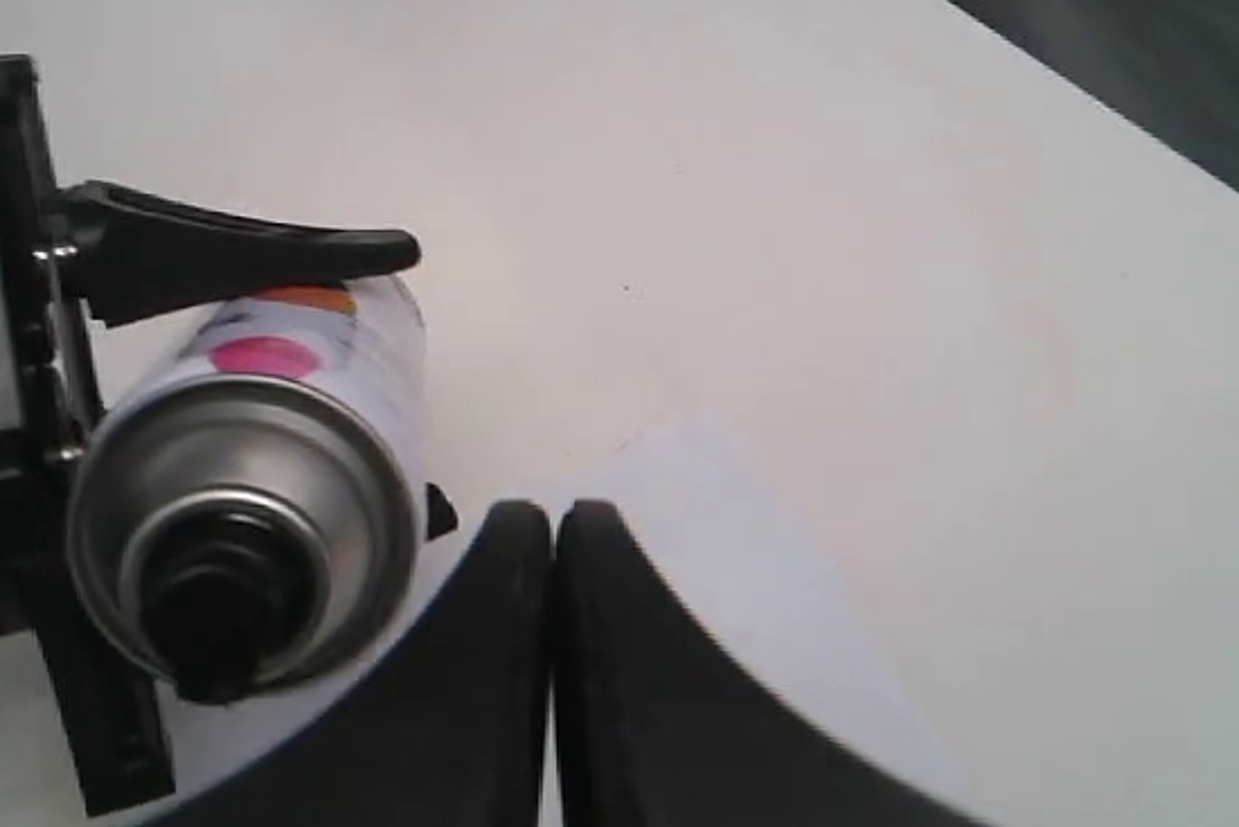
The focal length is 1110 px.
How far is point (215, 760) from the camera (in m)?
0.336
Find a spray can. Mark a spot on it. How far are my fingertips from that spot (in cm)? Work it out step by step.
Where the fingertips would meet: at (551, 642), depth ≈ 12.0 cm
Spray can: at (246, 514), depth ≈ 18.1 cm
Forward = object depth - fingertip depth = 18.1 - 12.0 = 6.1 cm
Right of the fingertips ≈ -4.9 cm
Down from the fingertips ≈ -0.4 cm
Total distance = √(forward² + right² + down²) = √(6.1² + (-4.9)² + (-0.4)²) = 7.8 cm
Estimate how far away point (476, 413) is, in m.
0.406
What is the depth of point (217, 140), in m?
0.569
